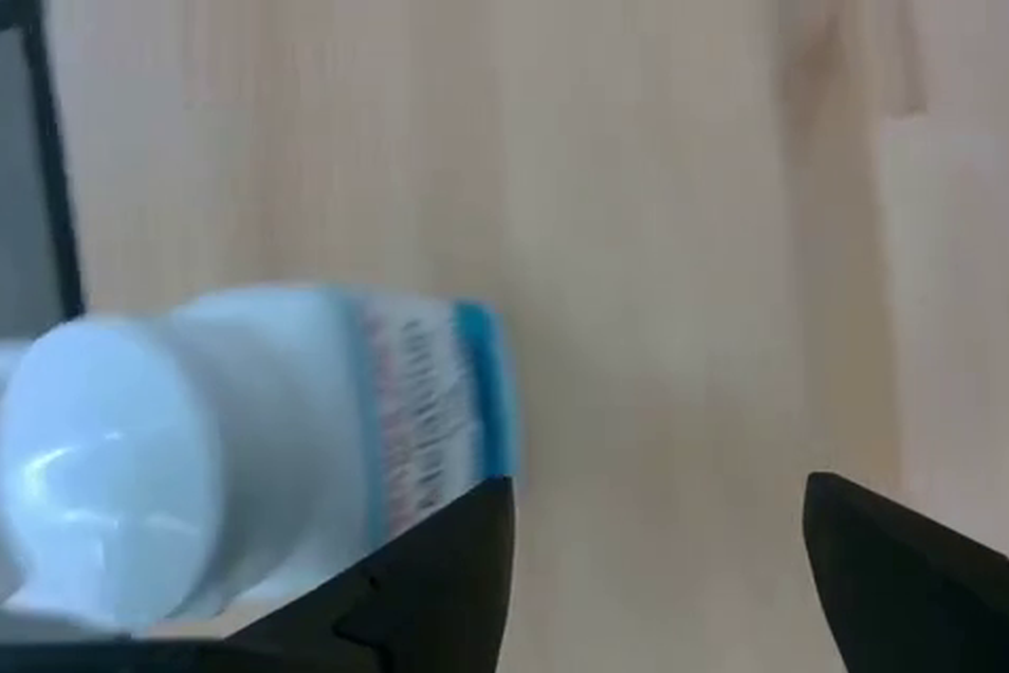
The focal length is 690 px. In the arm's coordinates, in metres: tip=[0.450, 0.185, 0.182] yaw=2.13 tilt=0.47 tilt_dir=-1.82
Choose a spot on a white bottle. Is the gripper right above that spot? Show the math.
White bottle: pixel (134, 479)
Where the gripper would land: (701, 477)
Error right in the picture ≈ -0.051 m
Error up in the picture ≈ 0.009 m
Picture right, in the arm's axes = (cos(yaw), sin(yaw)) = (cos(2.13), sin(2.13)) = (-0.531, 0.848)
Picture up, in the arm's axes = (-sin(yaw), cos(yaw)) = (-0.848, -0.531)
Move = error right · picture right + error up · picture up = -0.051 · (-0.531, 0.848) + 0.009 · (-0.848, -0.531) = (0.019, -0.048) m
Goal = tip + move = (0.450, 0.185) + (0.019, -0.048) = (0.469, 0.137) m
Length of the move = √(0.019² + (-0.048)²) = 0.052 m
Lined up (within 0.02 m)? 0.052 ≥ 0.02, so no
